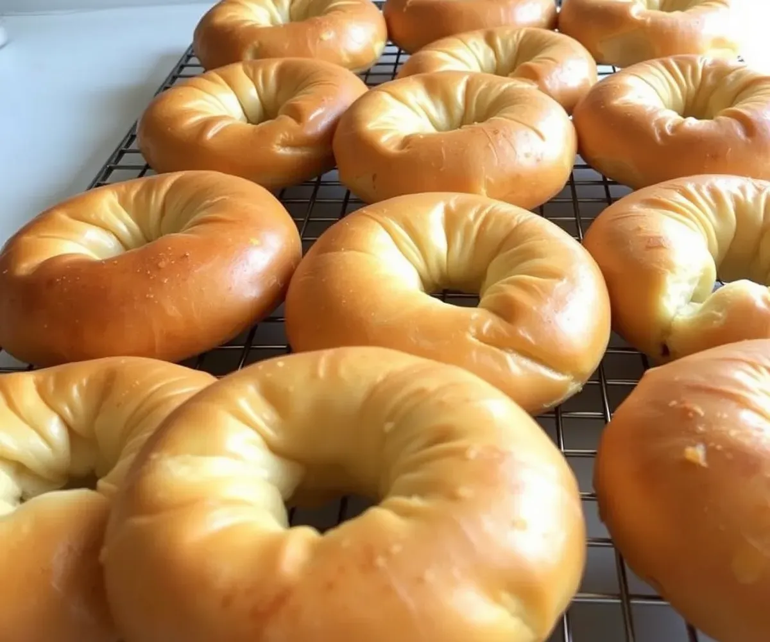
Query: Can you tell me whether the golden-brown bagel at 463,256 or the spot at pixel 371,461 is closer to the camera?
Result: spot at pixel 371,461
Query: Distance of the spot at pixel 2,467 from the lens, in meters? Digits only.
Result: 0.348
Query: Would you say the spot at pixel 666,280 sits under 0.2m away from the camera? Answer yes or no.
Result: No
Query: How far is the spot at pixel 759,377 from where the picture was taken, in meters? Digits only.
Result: 0.332
